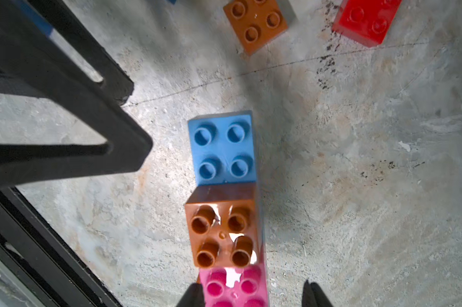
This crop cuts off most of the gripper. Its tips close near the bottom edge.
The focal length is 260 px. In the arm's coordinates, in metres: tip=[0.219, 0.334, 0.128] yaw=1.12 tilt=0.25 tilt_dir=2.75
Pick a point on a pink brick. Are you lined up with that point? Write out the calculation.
Pink brick: at (233, 301)
Spot straight below the gripper: (248, 262)
Error right in the picture: about -0.008 m
Error up in the picture: about -0.023 m
Picture right, in the arm's axes = (cos(yaw), sin(yaw)) = (cos(1.12), sin(1.12)) = (0.436, 0.900)
Picture up, in the arm's axes = (-sin(yaw), cos(yaw)) = (-0.900, 0.436)
Move = error right * picture right + error up * picture up = -0.008 * (0.436, 0.900) + (-0.023) * (-0.900, 0.436) = (0.017, -0.017) m
Target = tip + move = (0.219, 0.334) + (0.017, -0.017) = (0.236, 0.317) m
Length of the move = sqrt(0.017^2 + (-0.017)^2) = 0.024 m
Lined up (within 0.02 m)? 0.024 >= 0.02, so no
